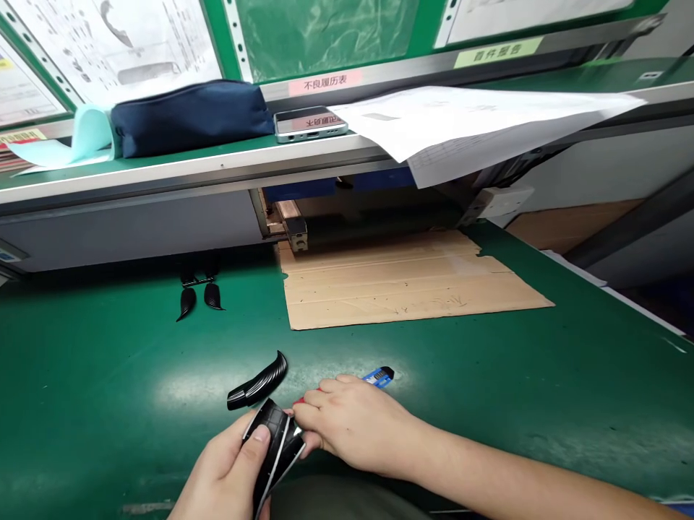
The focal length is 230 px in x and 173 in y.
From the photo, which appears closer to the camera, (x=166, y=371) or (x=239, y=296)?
(x=166, y=371)

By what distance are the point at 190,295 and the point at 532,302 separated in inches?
28.57

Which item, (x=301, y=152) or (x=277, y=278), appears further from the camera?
(x=277, y=278)

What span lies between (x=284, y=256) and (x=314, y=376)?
377 millimetres

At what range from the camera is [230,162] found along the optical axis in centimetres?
22.7

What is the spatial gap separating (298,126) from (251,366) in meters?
0.57

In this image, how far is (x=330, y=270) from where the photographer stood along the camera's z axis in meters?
0.59

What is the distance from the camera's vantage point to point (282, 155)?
9.49 inches

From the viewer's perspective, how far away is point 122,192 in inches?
8.54

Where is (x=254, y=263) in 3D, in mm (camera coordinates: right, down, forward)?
(-252, 14, 594)

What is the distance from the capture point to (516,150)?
287mm

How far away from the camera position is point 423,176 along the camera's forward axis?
0.935 feet

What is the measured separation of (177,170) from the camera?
21.2 centimetres

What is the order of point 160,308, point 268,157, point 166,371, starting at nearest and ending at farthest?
point 268,157, point 166,371, point 160,308

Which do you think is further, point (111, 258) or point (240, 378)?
point (111, 258)

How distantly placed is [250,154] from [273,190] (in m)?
0.35

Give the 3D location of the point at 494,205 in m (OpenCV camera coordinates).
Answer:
(0.328, -0.171, 0.675)

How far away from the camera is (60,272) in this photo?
49.3cm

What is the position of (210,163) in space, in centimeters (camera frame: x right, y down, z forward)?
(-14.9, -14.4, 22.0)

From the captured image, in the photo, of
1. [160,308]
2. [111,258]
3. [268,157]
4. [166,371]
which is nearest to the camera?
[268,157]

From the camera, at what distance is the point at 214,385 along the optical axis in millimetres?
358

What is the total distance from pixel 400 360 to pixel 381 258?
302 mm

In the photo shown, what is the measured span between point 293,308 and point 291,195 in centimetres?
37.3
